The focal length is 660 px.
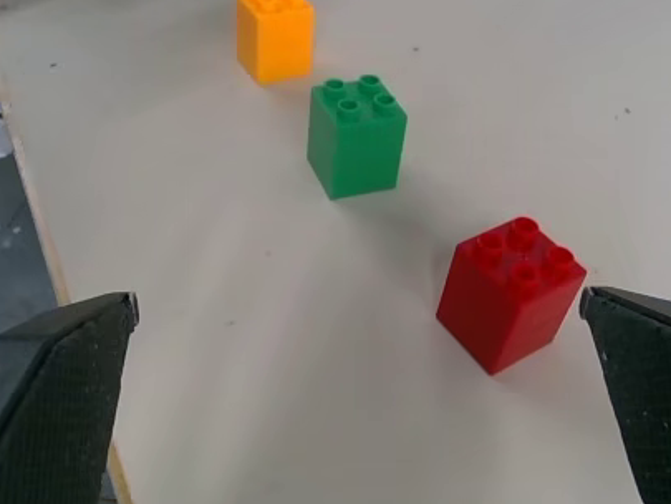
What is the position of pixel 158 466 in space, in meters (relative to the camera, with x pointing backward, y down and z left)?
(-0.189, 0.062, 0.051)

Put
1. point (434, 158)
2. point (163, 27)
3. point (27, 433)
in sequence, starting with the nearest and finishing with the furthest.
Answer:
point (27, 433) → point (434, 158) → point (163, 27)

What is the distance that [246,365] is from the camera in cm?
21.6

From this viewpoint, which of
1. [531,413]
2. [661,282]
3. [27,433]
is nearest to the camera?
[27,433]

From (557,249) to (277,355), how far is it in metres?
0.097

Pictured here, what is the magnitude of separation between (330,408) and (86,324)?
0.131 metres

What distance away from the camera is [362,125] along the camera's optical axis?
261 mm

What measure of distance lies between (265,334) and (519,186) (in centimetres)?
13.7

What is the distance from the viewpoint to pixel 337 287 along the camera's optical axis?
0.244 m

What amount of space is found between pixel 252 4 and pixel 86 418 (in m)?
0.285

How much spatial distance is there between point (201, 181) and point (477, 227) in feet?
0.388

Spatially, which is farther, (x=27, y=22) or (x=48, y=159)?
(x=27, y=22)

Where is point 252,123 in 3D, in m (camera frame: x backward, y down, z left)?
(-0.316, -0.062, 0.040)

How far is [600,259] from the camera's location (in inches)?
10.26

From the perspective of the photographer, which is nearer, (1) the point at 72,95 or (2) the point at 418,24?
(1) the point at 72,95

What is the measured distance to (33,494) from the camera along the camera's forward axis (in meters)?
0.067

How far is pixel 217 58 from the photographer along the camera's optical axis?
1.166 ft

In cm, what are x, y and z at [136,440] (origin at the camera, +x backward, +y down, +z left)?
(-19.5, 5.6, 5.9)

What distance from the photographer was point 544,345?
228mm

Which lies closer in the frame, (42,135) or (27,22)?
(42,135)

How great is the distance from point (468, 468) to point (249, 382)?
0.238 ft

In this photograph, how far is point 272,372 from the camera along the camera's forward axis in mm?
215

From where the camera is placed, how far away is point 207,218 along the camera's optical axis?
0.266m
